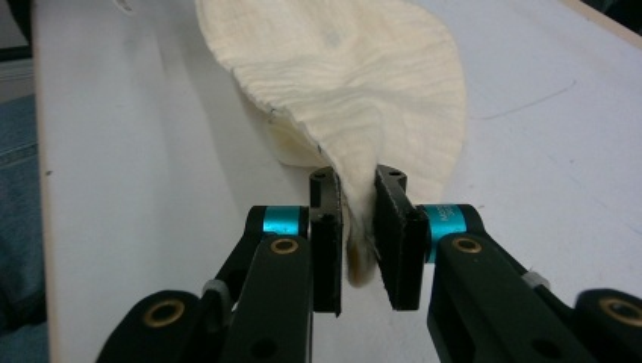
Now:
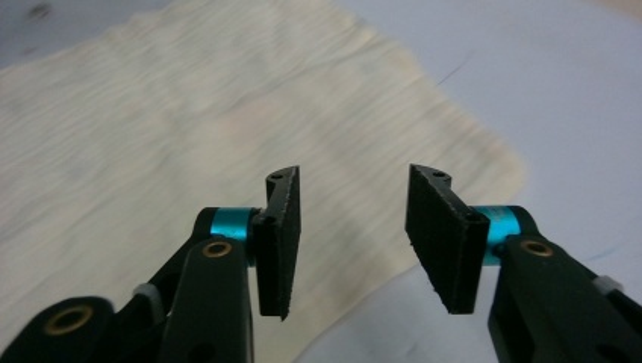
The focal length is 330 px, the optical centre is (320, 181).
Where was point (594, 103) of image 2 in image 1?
out of view
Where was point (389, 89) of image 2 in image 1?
[509, 90]
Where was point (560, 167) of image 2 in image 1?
out of view
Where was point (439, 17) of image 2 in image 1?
[549, 50]
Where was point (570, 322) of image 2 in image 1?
on the gripper
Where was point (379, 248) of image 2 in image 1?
[504, 194]
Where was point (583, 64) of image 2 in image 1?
out of view
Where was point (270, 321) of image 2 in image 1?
hidden
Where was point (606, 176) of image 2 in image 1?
out of view
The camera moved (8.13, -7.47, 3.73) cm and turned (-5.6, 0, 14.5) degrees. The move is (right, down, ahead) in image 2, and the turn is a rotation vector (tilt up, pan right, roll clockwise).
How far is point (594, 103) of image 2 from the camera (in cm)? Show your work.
In image 1: out of view, so can't triangulate
Estimated depth ≈ 20.3 cm
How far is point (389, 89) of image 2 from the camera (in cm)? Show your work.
In image 1: (509, 90)
Lens distortion: small
Without the rotation = (509, 90) rotated by (5.6, 0, -14.5) degrees = (482, 8)
Shift in x = 482 - 389 = 93 px
Pixels from centre = 482 - 320 = 162 px
Depth = (focal length · move right - pixels from centre · move ahead) / shift = (330 · 8.13 - 162 · 3.73) / 93 = (2682.9 - 604.26) / 93 = 2078.64 / 93 = 22.4 cm
